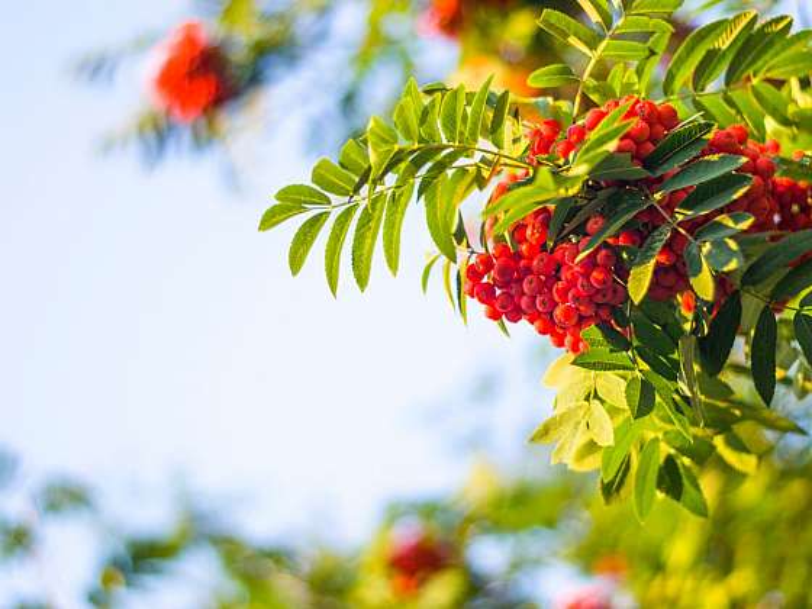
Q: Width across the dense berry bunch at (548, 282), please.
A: 57 millimetres
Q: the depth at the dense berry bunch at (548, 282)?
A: 647 millimetres
